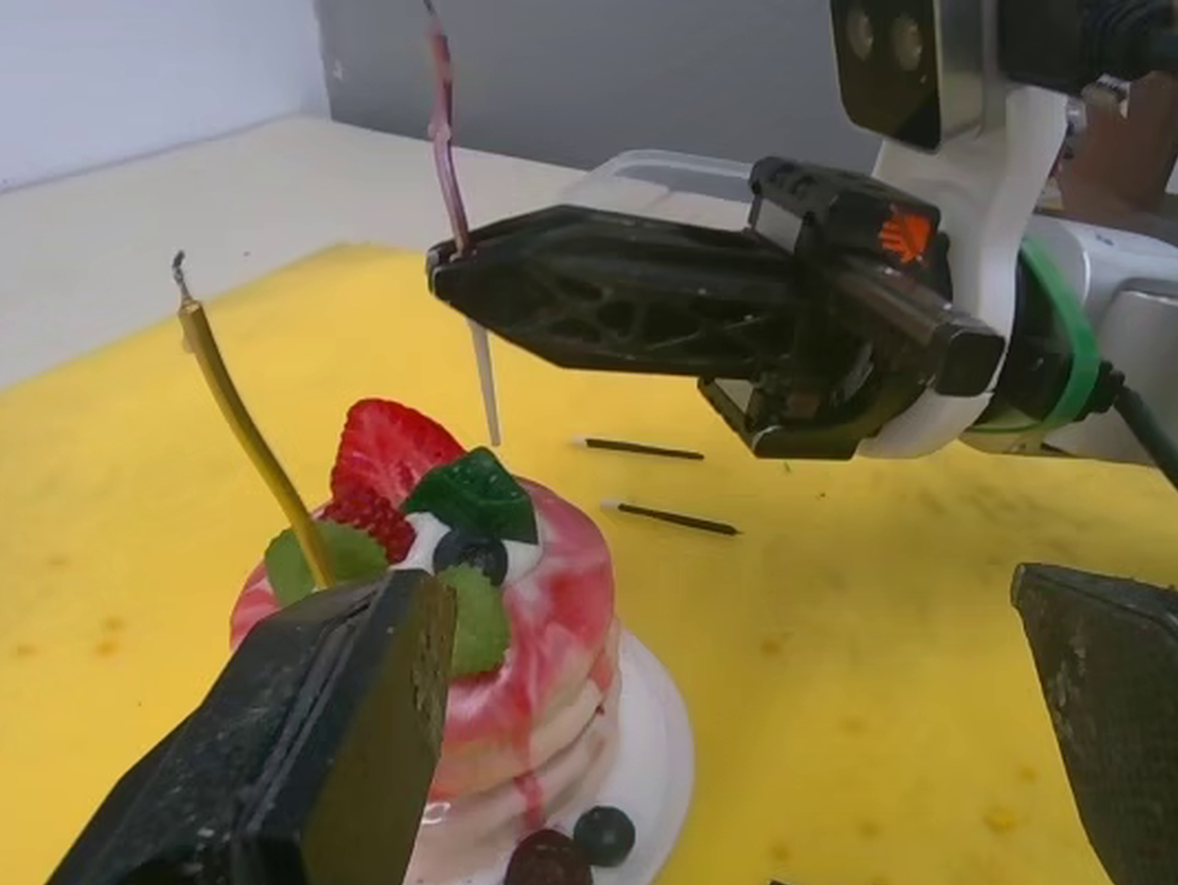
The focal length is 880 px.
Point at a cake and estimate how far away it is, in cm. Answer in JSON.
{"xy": [532, 722], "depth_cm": 18.1}
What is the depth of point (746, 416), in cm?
20.2
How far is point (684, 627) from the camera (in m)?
0.281
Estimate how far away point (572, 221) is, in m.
0.176
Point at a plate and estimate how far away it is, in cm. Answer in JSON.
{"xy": [649, 777], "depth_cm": 22.7}
